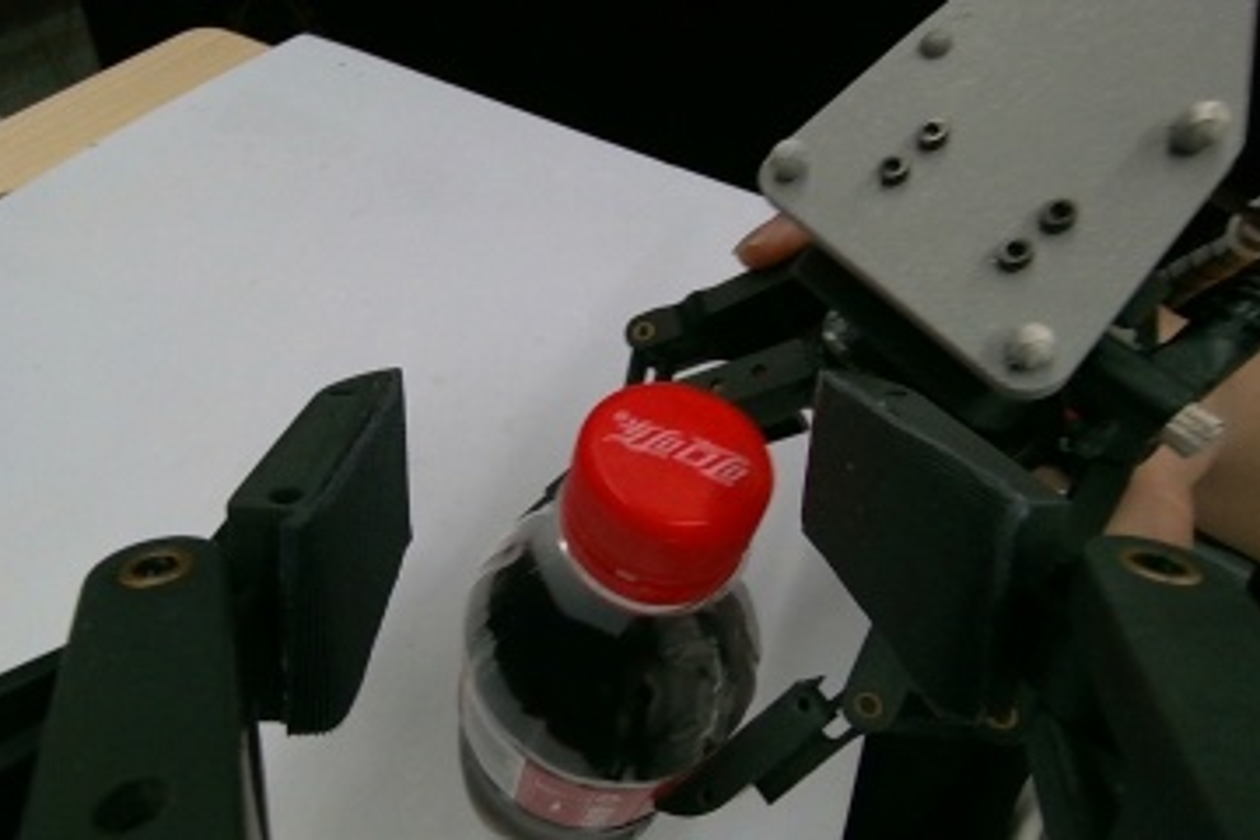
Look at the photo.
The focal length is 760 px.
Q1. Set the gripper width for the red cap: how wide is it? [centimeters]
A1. 2.8

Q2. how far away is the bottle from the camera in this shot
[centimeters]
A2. 13.1

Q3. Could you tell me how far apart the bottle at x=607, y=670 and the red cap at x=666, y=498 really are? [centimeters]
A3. 4.1

